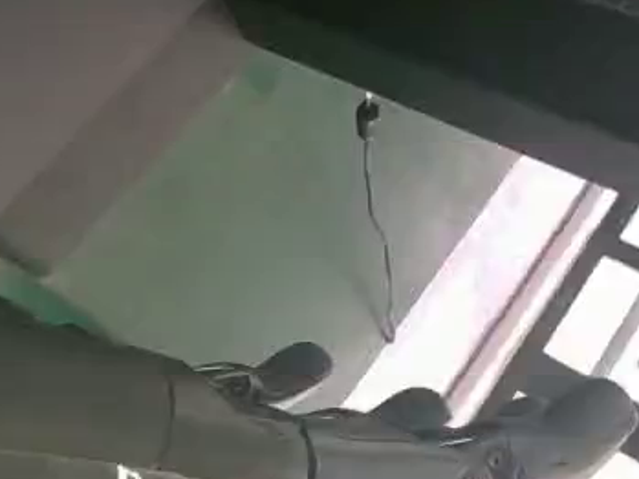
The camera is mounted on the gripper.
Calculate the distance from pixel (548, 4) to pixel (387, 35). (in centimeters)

6.4 cm

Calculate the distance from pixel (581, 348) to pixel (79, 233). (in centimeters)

269.3 cm

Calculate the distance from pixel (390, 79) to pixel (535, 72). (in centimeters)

6.6 cm

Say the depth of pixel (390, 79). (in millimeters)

318 mm

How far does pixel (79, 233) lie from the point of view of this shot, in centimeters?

37.3 cm

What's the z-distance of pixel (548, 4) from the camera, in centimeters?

28.5 cm

